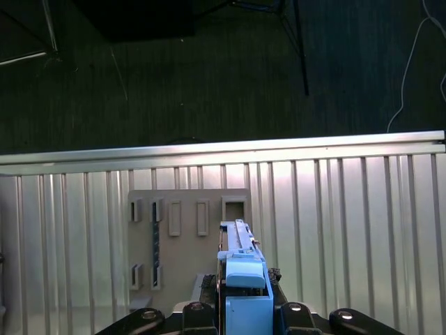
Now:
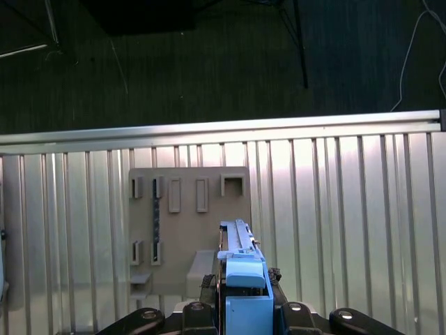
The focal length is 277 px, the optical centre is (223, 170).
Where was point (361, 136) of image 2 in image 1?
[364, 157]
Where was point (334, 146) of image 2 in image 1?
[337, 167]
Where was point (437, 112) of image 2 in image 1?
[442, 132]
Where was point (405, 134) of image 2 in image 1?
[409, 155]
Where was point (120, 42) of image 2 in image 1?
[119, 49]
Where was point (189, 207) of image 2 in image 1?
[189, 231]
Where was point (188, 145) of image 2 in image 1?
[188, 166]
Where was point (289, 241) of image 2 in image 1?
[291, 264]
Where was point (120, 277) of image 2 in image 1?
[119, 300]
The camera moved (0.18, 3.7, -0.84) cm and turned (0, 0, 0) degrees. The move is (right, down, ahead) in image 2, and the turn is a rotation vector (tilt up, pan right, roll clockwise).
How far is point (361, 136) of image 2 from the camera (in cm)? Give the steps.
In image 1: (364, 157)
Lens distortion: small
Corrected for the turn = (364, 157) rotated by (0, 0, 0) degrees = (364, 157)
Parallax in y = 157 − 136 = 21 px
Pixels from centre = 157 − 170 = -13 px
Depth = (focal length × move down − pixels from centre × move ahead) ÷ parallax = (277 × 3.7 − (-13) × (-0.84)) ÷ 21 = (1024.9 − 10.92) ÷ 21 = 1013.98 ÷ 21 = 48.3 cm
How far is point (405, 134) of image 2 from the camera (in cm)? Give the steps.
In image 1: (409, 155)
Lens distortion: small
Corrected for the turn = (409, 155) rotated by (0, 0, 0) degrees = (409, 155)
Parallax in y = 155 − 134 = 21 px
Pixels from centre = 155 − 170 = -15 px
Depth = (focal length × move down − pixels from centre × move ahead) ÷ parallax = (277 × 3.7 − (-15) × (-0.84)) ÷ 21 = (1024.9 − 12.6) ÷ 21 = 1012.3 ÷ 21 = 48.2 cm
